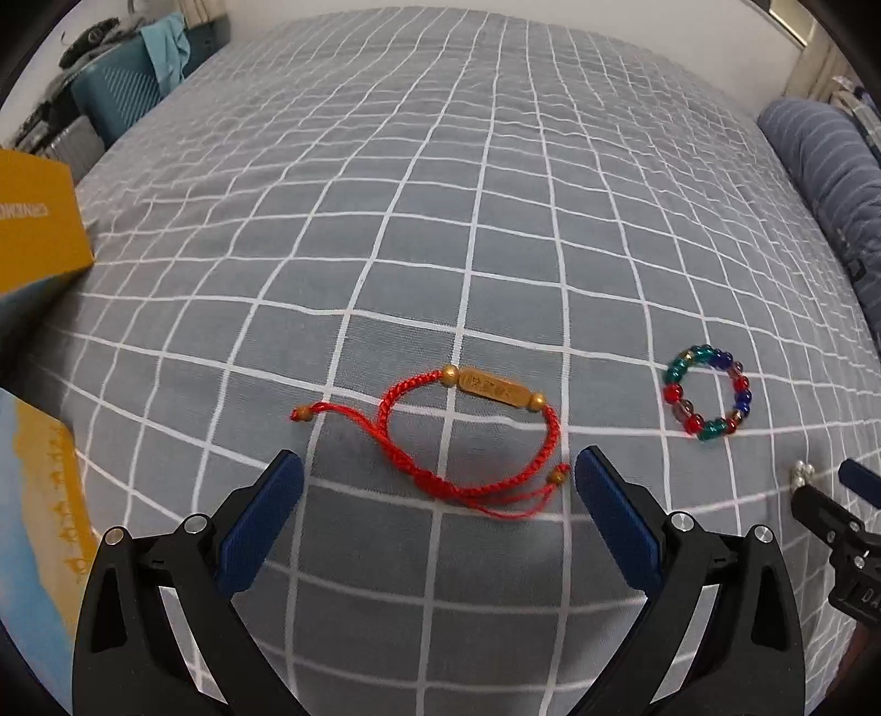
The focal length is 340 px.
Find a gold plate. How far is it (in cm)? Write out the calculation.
Location: (482, 384)
Opposite edges: (459, 376), (530, 399)
Span in pixels = √((530 − 459)² + (399 − 376)²) = 75 px
Actual span ≈ 3.0 cm
Depth = focal length × actual span / span in pixels = 340 × 3.0 / 75 = 13.6 cm
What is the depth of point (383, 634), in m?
0.089
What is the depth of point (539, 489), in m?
0.115
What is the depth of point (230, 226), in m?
0.183
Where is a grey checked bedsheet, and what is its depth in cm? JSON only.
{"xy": [368, 200], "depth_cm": 18.9}
